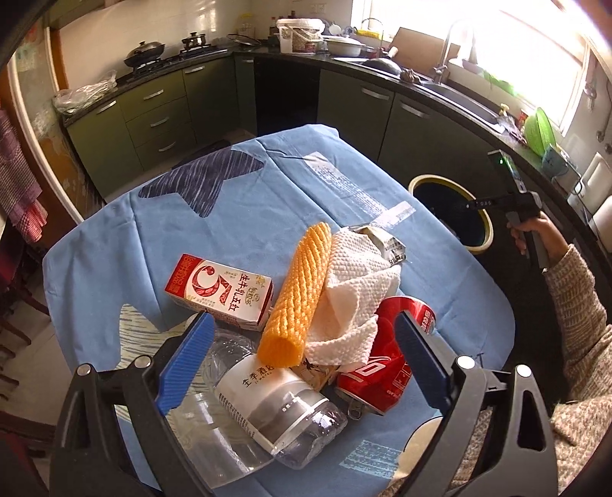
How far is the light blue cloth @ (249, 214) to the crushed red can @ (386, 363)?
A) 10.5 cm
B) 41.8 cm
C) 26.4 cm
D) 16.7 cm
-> C)
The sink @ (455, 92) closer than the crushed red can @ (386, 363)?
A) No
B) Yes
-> A)
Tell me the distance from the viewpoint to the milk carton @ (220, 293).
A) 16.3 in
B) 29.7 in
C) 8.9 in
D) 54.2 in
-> C)
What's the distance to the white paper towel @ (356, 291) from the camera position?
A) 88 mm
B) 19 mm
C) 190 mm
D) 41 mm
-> C)
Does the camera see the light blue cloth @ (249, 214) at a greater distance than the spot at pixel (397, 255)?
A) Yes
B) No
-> A)
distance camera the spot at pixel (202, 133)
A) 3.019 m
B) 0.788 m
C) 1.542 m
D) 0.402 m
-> C)
